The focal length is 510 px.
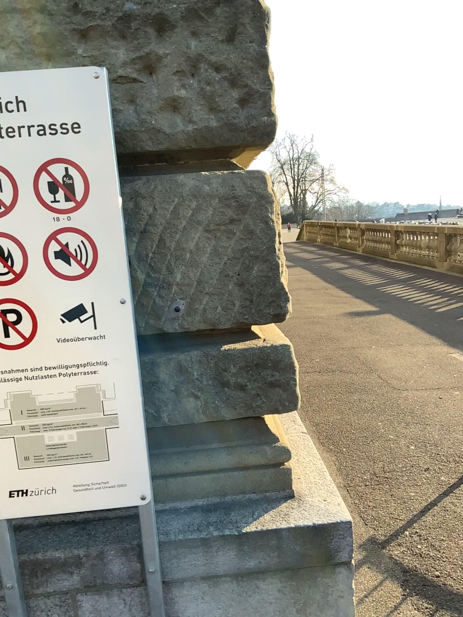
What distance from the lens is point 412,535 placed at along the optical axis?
2.53 metres

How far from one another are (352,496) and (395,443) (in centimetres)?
75

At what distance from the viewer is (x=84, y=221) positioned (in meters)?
1.23

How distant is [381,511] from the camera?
2.74m

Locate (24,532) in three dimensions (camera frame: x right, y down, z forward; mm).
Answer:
(-547, 613, 1359)

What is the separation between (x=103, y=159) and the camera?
120cm

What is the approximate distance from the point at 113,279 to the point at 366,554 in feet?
6.33

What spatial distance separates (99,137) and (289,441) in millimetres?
1191

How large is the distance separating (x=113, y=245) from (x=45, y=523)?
76cm

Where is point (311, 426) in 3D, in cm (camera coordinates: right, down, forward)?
(59, 92, 377)

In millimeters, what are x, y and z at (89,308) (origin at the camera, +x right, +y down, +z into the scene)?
(-347, 17, 1258)

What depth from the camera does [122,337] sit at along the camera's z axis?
4.21ft

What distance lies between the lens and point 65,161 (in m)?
1.21

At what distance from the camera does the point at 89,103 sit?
122 cm

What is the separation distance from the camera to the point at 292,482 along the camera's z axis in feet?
5.53

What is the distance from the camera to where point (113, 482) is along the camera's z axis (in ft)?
4.47
